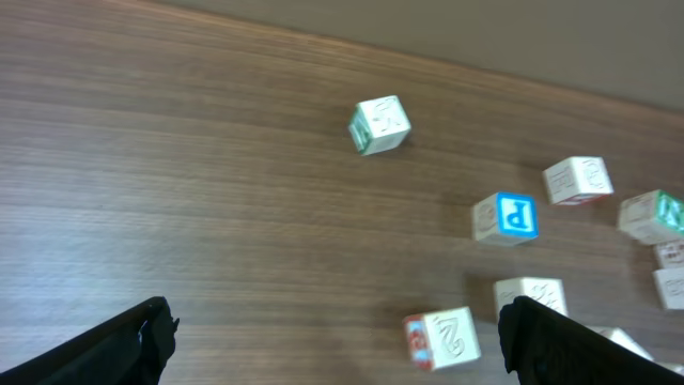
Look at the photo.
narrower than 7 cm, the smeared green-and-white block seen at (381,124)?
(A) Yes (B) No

(A) Yes

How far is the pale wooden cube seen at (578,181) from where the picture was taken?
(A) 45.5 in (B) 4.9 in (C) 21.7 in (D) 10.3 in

(D) 10.3 in

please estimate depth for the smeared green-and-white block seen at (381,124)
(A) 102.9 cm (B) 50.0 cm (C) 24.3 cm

(C) 24.3 cm

